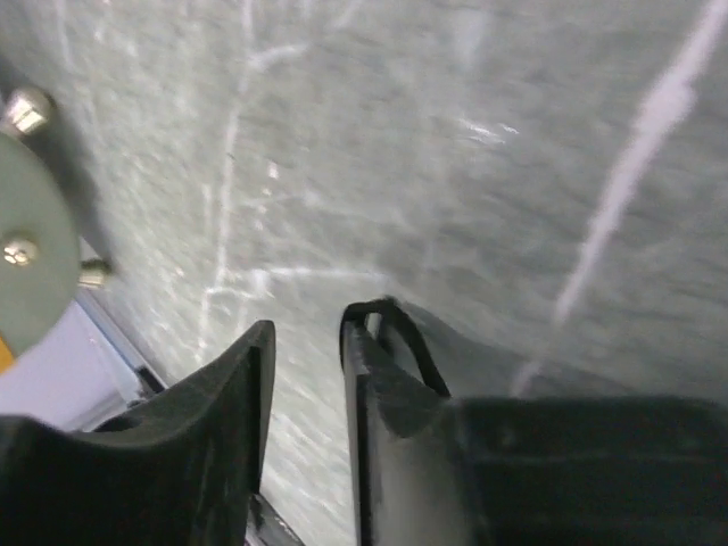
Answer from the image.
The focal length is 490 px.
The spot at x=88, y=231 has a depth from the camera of 41 cm.
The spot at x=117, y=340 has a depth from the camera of 55 cm.
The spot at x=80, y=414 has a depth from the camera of 73 cm.
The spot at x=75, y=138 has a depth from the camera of 31 cm.
